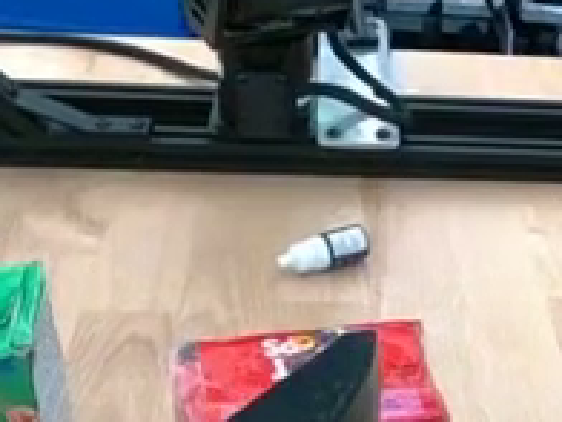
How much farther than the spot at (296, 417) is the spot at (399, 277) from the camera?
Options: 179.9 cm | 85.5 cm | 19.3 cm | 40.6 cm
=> 40.6 cm
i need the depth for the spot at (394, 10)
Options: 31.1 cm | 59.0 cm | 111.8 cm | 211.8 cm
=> 211.8 cm
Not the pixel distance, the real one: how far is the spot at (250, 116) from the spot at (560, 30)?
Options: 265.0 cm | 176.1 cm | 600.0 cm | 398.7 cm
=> 176.1 cm
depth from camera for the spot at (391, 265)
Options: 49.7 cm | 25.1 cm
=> 49.7 cm
